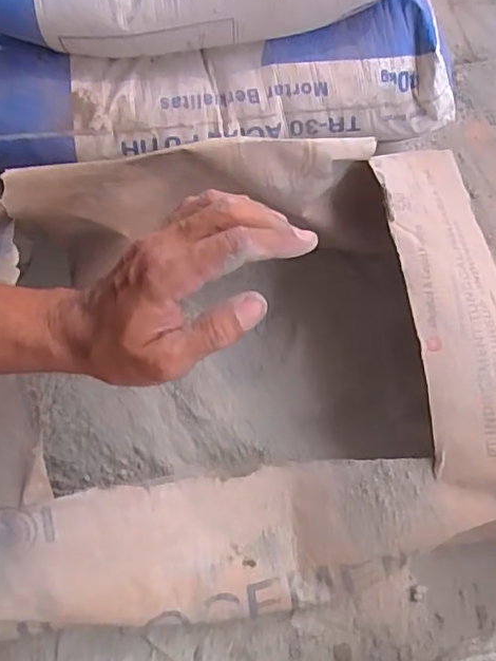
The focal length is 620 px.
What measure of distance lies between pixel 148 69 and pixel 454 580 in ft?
1.961

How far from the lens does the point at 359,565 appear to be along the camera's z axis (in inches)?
22.03

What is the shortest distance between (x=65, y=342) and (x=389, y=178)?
0.978 feet

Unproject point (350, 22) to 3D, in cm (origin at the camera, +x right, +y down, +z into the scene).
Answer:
(10.9, -32.5, 61.5)

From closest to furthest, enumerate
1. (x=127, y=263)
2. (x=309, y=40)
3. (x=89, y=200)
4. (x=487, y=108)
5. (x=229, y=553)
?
(x=127, y=263)
(x=89, y=200)
(x=229, y=553)
(x=309, y=40)
(x=487, y=108)

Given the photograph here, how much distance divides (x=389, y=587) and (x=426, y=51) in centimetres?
54.2

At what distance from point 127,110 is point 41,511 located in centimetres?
39.6

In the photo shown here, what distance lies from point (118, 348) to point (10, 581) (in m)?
0.244

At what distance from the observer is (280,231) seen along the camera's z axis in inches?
13.99

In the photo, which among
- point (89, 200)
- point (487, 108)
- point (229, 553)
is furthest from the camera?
point (487, 108)

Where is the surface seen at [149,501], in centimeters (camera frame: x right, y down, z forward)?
(-8.3, 14.1, 54.0)

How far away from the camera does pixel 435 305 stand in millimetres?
496

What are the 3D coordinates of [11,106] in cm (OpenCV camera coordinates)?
(-24.2, -22.9, 60.5)

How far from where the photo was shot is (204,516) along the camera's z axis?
563 millimetres

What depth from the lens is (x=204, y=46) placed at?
0.621m

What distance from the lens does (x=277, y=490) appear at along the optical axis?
1.869 feet

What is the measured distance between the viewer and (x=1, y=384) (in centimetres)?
48.9

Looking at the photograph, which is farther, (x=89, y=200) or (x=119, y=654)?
(x=119, y=654)

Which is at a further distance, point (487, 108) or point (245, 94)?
point (487, 108)

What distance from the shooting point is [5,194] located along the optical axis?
0.489 meters

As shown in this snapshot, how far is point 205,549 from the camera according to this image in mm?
554

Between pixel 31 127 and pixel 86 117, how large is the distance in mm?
57
